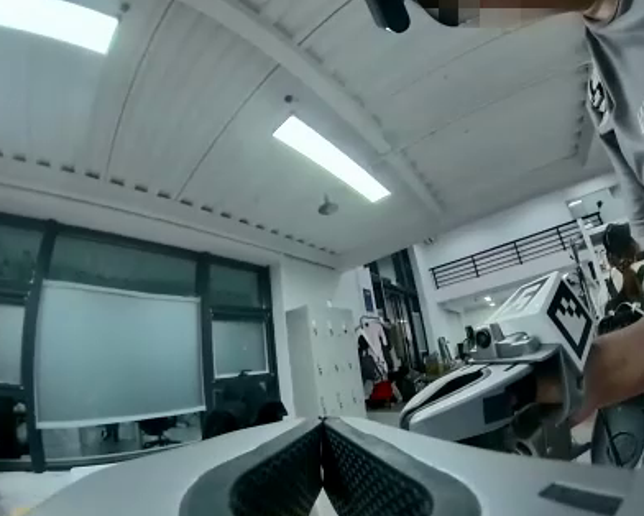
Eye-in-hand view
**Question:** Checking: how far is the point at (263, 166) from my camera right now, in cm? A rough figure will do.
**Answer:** 234 centimeters.

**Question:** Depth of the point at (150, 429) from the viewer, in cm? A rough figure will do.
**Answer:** 185 centimeters.

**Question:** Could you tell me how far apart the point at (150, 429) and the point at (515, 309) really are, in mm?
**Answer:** 3028 millimeters.

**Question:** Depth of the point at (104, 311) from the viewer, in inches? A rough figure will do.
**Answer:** 78 inches.

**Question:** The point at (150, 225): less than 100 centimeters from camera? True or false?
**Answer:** False.

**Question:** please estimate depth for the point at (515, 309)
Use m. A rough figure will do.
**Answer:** 0.20 meters.

